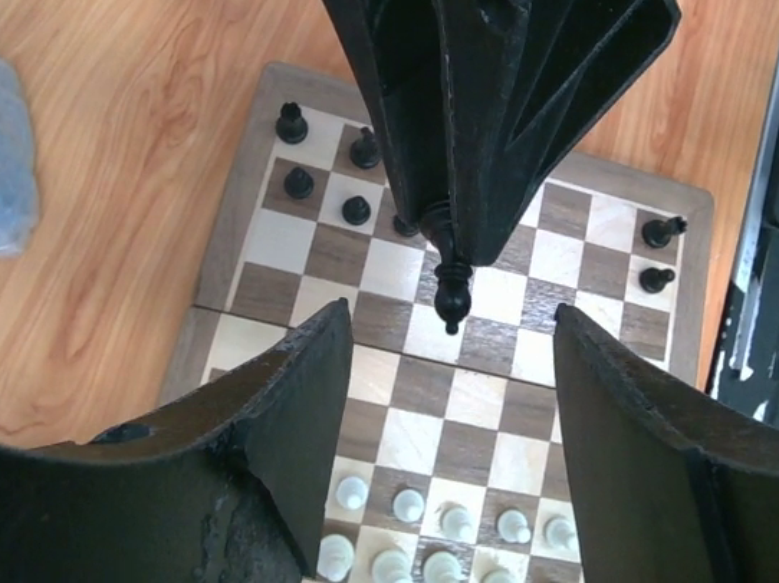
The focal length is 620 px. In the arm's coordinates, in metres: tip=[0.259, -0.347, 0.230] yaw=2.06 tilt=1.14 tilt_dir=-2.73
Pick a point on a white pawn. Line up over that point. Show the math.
White pawn: at (512, 521)
Spot straight below the gripper: (446, 320)
Offset right in the image: about 0.069 m
Offset up in the image: about -0.084 m
Image right, in the arm's axes = (cos(yaw), sin(yaw)) = (cos(2.06), sin(2.06)) = (-0.470, 0.883)
Image up, in the arm's axes = (-sin(yaw), cos(yaw)) = (-0.883, -0.470)
Move = offset right * image right + offset up * image up = 0.069 * (-0.470, 0.883) + (-0.084) * (-0.883, -0.470) = (0.042, 0.100) m
New position = tip + move = (0.259, -0.347) + (0.042, 0.100) = (0.301, -0.247) m
Distance to move = sqrt(0.042^2 + 0.100^2) = 0.108 m
Lined up before the move (within 0.02 m)? 0.108 >= 0.02, so no
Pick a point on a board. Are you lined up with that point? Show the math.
Board: at (449, 424)
Spot straight below the gripper: (446, 320)
Offset right in the image: about 0.034 m
Offset up in the image: about -0.034 m
Image right, in the arm's axes = (cos(yaw), sin(yaw)) = (cos(2.06), sin(2.06)) = (-0.470, 0.883)
Image up, in the arm's axes = (-sin(yaw), cos(yaw)) = (-0.883, -0.470)
Move = offset right * image right + offset up * image up = 0.034 * (-0.470, 0.883) + (-0.034) * (-0.883, -0.470) = (0.014, 0.046) m
New position = tip + move = (0.259, -0.347) + (0.014, 0.046) = (0.273, -0.301) m
Distance to move = sqrt(0.014^2 + 0.046^2) = 0.048 m
Lined up (within 0.02 m)? 0.048 >= 0.02, so no
